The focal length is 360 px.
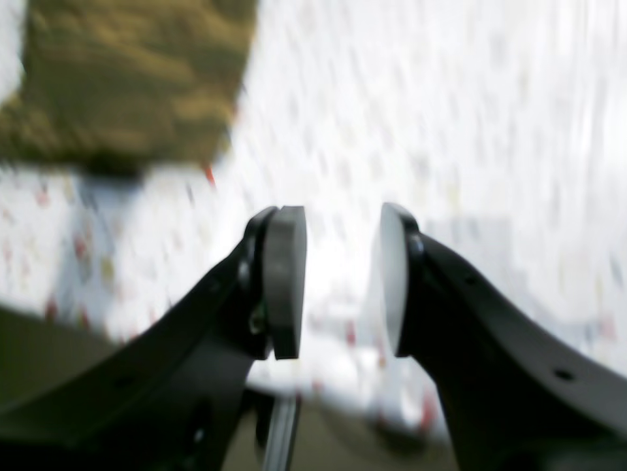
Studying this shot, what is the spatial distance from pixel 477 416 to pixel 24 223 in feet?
1.29

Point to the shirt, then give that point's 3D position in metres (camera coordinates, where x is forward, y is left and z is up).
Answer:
[129, 86], at (0.331, 0.163, 0.133)

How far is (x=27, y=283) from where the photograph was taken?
1.059 feet

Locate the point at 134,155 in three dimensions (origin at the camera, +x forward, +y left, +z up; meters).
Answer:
(0.317, 0.152, 0.068)

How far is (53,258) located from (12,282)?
0.04 meters

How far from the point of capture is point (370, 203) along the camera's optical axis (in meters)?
0.27

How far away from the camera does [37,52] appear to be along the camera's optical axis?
0.36m

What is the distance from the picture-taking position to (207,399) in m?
0.07

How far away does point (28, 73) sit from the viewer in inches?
14.05

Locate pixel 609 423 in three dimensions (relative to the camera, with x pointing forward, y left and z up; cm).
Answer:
(4.0, -3.6, -2.3)

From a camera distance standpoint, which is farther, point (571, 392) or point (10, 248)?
point (10, 248)

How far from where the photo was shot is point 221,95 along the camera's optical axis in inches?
12.32

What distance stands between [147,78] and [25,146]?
12.8 cm

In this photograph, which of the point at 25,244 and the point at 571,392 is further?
the point at 25,244

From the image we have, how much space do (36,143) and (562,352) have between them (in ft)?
1.37

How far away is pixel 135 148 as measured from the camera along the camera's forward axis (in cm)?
31.7

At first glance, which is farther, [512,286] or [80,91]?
[80,91]

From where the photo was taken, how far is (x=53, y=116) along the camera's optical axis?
0.34 meters
